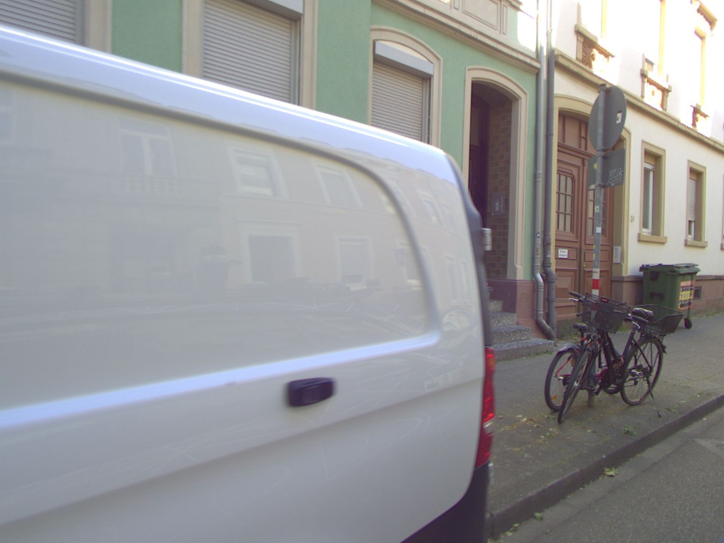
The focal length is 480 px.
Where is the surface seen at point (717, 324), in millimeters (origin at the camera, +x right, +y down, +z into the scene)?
(7858, 1129, 10262)

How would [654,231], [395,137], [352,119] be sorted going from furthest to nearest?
[654,231], [395,137], [352,119]

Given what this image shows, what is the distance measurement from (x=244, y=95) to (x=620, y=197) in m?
10.2

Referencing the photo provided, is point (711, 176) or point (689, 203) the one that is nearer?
point (689, 203)

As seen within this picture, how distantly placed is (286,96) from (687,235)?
1349 centimetres

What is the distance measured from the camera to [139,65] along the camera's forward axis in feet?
3.49

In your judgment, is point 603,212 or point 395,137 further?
point 603,212

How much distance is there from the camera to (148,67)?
1066mm

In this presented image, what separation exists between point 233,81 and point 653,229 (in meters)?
12.2

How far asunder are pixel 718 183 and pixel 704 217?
1295 millimetres

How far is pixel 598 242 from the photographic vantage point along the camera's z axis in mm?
9340

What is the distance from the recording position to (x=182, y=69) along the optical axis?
103cm

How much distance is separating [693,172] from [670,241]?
272cm

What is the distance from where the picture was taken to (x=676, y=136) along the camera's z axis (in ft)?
36.6

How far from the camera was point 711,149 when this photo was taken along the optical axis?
12.7m

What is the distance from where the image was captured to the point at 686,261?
9.73 metres

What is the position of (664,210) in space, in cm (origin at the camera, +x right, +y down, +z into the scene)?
(708, -137, 1086)

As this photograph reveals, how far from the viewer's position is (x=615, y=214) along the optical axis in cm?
1026

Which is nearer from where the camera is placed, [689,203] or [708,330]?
[708,330]

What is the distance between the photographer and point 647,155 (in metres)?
10.5

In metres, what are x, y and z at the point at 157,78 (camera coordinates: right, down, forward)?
(-0.50, -0.46, 1.19)

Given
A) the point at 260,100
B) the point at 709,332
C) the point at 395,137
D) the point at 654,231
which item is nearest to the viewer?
the point at 260,100

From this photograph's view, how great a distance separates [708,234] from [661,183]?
3.18m
